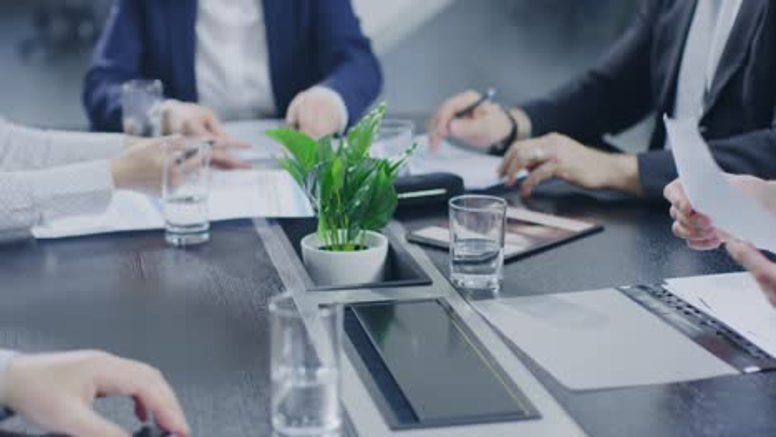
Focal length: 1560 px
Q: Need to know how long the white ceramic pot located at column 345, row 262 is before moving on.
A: 9.4 centimetres.
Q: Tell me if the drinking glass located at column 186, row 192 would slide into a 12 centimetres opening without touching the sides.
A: Yes.
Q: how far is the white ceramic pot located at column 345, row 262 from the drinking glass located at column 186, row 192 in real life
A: 28.1 centimetres.
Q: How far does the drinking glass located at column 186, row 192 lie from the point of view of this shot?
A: 200.4 centimetres.
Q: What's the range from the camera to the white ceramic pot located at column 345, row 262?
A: 183.7 centimetres.
